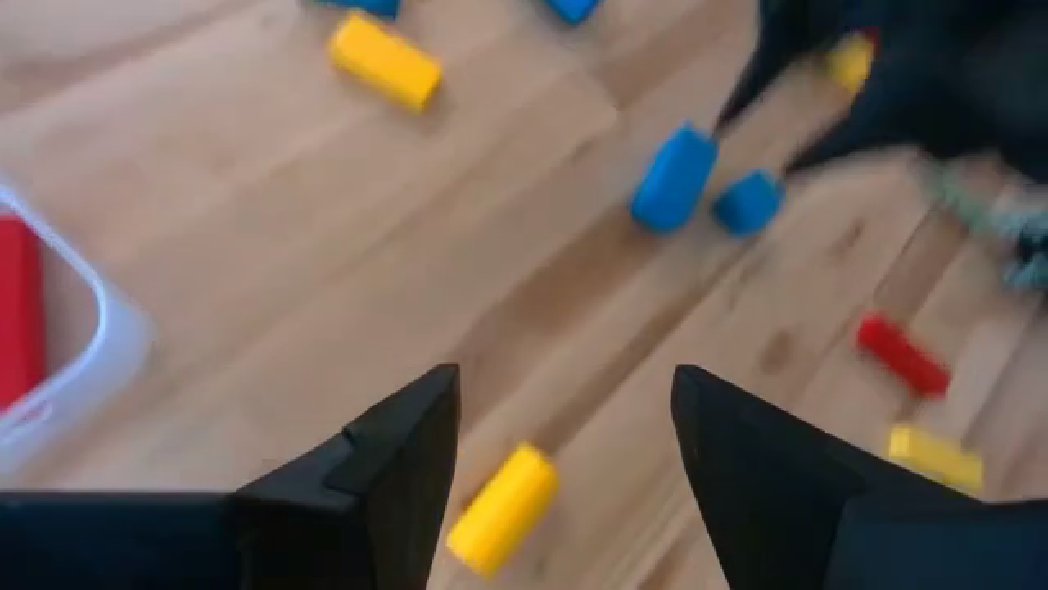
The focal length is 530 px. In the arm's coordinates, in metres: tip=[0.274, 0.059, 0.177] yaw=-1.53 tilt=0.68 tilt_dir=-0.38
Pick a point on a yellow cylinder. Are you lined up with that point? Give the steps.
Yellow cylinder: pixel (505, 505)
Where the gripper would land if it went straight down: (436, 423)
Offset right in the image ≈ 0.032 m
Offset up in the image ≈ -0.040 m
Image right, in the arm's axes = (cos(yaw), sin(yaw)) = (cos(-1.53), sin(-1.53)) = (0.041, -0.999)
Image up, in the arm's axes = (-sin(yaw), cos(yaw)) = (0.999, 0.041)
Move = offset right × image right + offset up × image up = 0.032 × (0.041, -0.999) + (-0.040) × (0.999, 0.041) = (-0.039, -0.034) m
Goal = tip + move = (0.274, 0.059) + (-0.039, -0.034) = (0.235, 0.025) m
Length of the move = √((-0.039)² + (-0.034)²) = 0.052 m
Lined up (within 0.02 m)? 0.052 ≥ 0.02, so no
